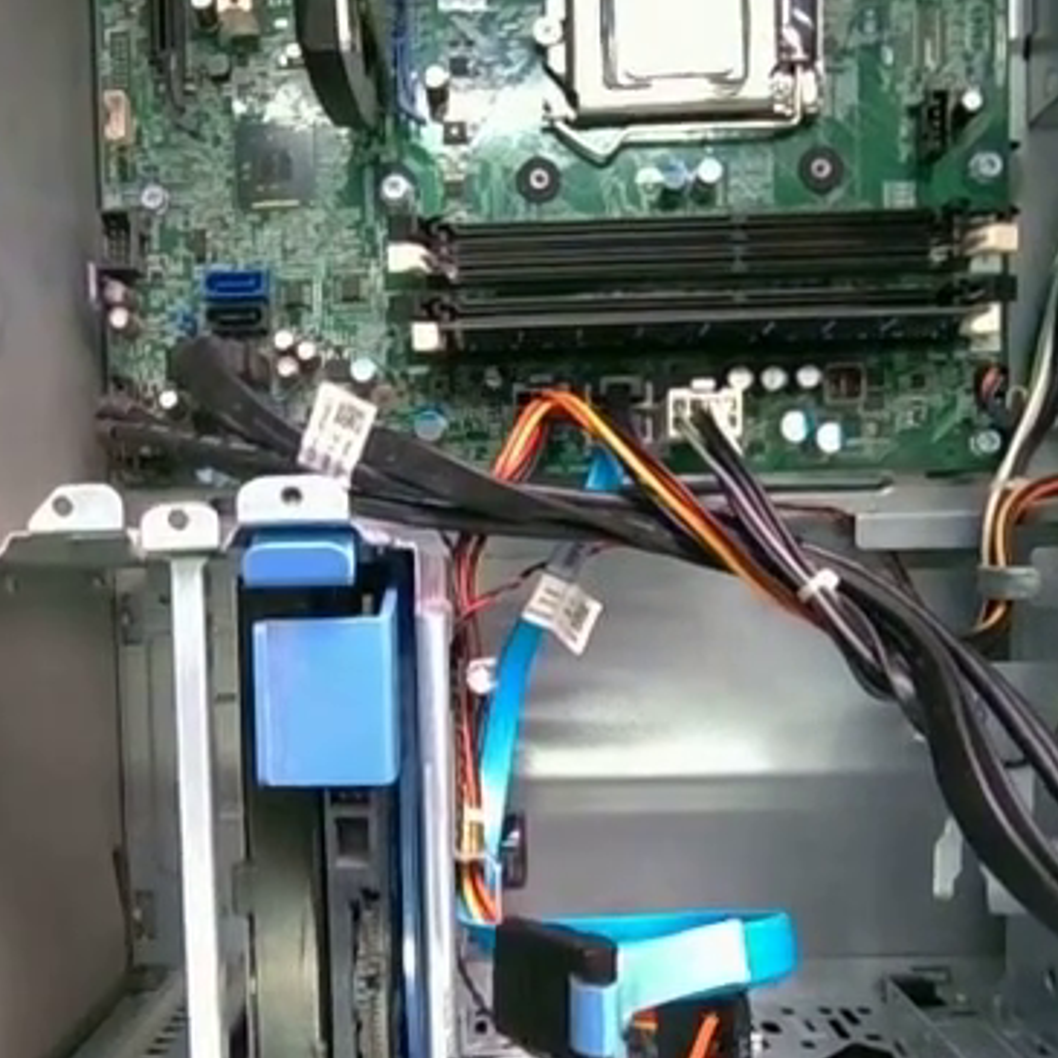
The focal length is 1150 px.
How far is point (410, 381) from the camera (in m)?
0.314
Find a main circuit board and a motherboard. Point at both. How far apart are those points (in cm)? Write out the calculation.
Main circuit board: at (233, 184), depth: about 31.3 cm
Motherboard: at (659, 184), depth: about 30.7 cm
Offset across the image: about 11.6 cm
Depth offset = 31.3 - 30.7 = 0.6 cm
Distance = sqrt(offset across the image^2 + depth offset^2) = sqrt(11.6^2 + 0.6^2) = 11.6 cm
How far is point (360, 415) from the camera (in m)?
0.243
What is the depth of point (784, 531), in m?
0.260
